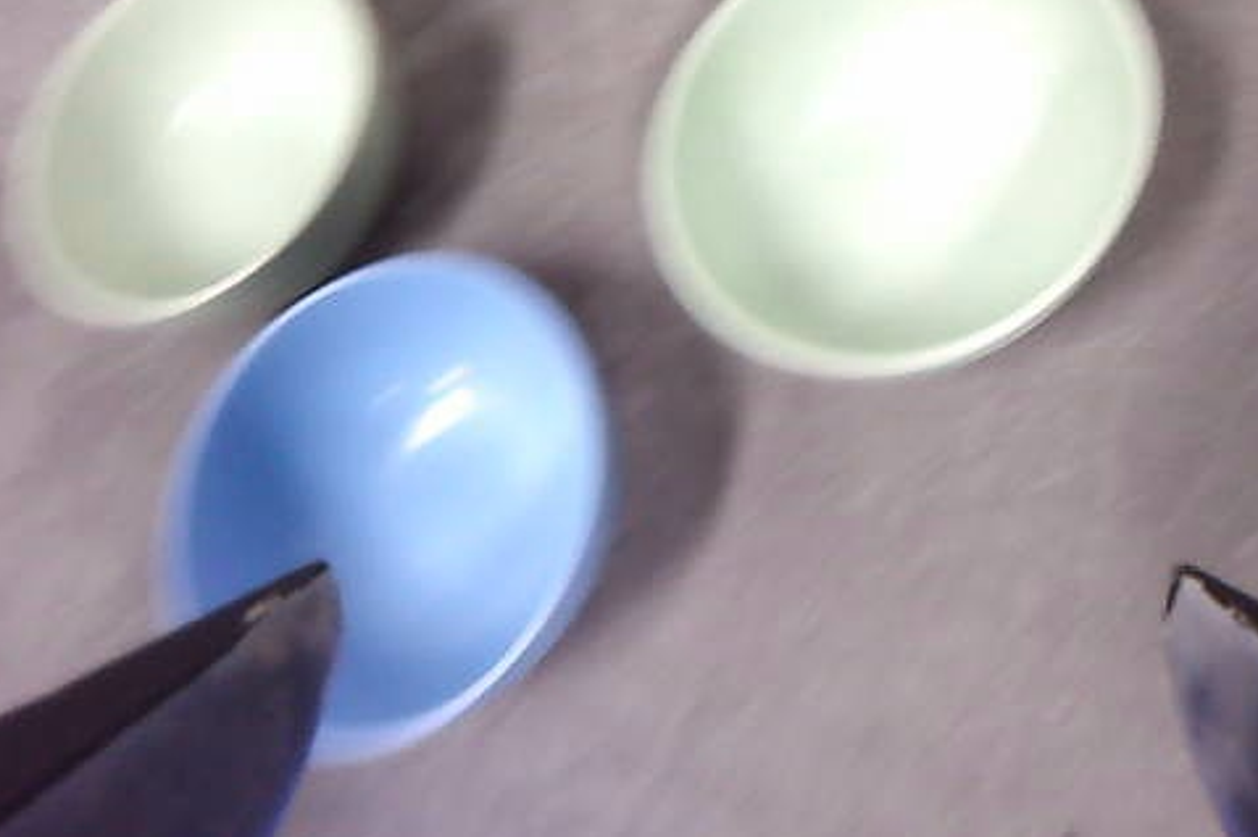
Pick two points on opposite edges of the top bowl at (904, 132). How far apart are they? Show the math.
Physical span: about 14.3 cm
Edge pixels: (648, 142), (1154, 142)
Span in the image = 1154 - 648 = 506 px
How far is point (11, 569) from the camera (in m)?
0.44
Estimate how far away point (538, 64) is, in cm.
43.5
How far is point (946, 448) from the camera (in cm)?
34.7
